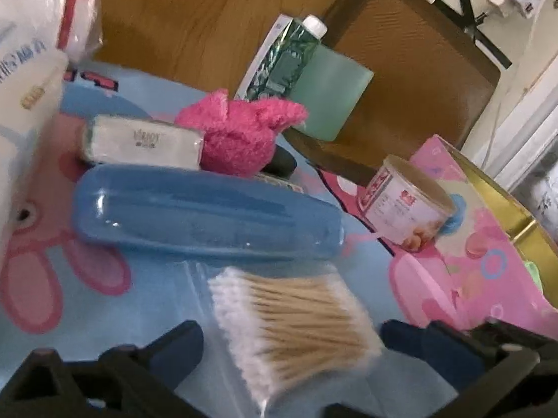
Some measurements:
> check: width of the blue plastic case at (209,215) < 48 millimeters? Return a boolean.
True
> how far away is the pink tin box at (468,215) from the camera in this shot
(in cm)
34.9 centimeters
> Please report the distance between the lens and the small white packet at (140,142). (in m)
0.138 meters
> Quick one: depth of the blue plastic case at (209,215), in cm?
15.5 centimeters
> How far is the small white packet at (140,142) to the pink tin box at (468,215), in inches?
12.1 inches
